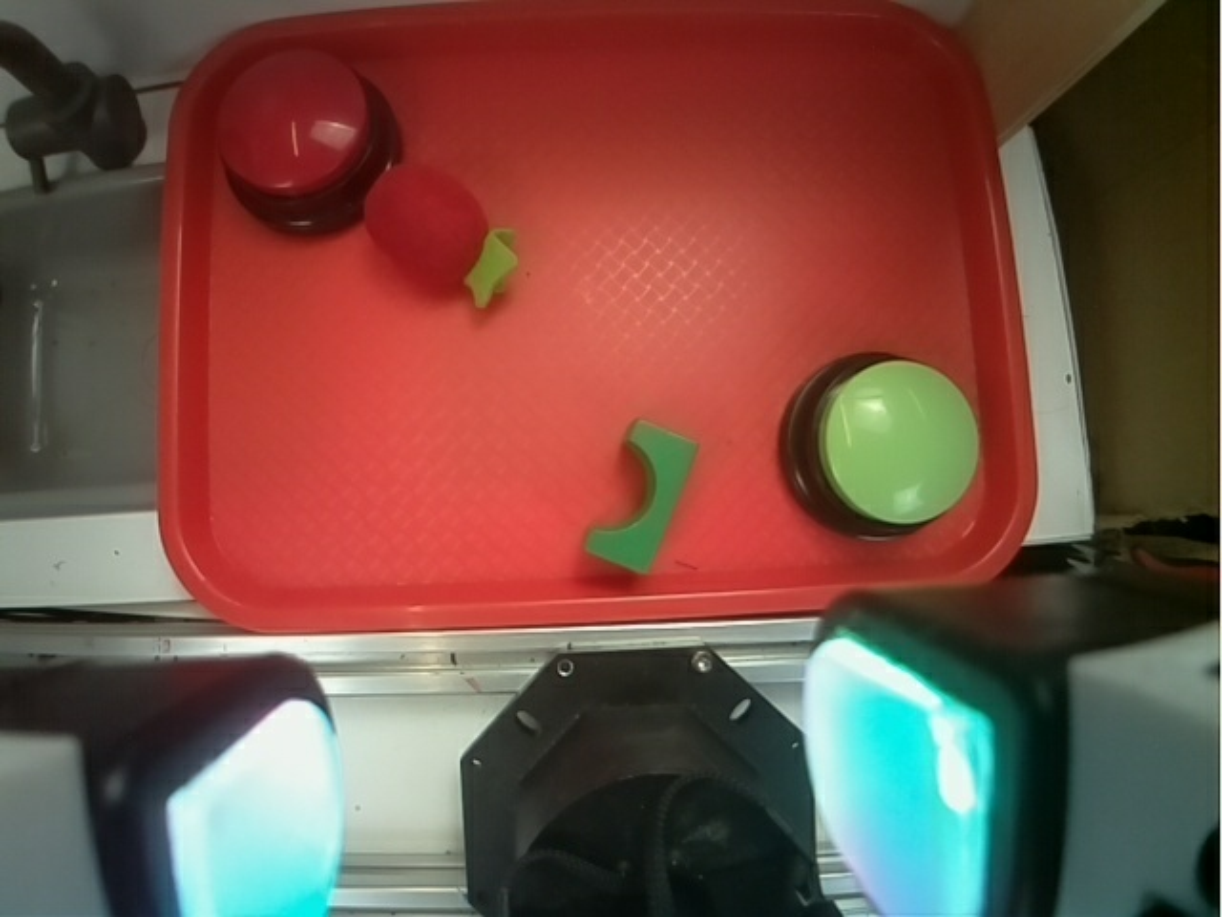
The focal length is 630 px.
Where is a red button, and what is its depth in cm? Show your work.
Location: (289, 128)
Edges: (255, 215), (345, 66)
Size in pixels = sqrt((345 - 255)**2 + (215 - 66)**2) = 174 px
True size ~ 8.2 cm
Distance from the camera = focal length * true size / size in pixels = 630 * 8.2 / 174 = 29.7 cm
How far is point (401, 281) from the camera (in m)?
0.307
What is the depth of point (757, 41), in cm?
31.8
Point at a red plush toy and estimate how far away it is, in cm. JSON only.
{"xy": [424, 222], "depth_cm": 27.3}
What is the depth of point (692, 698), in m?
0.282
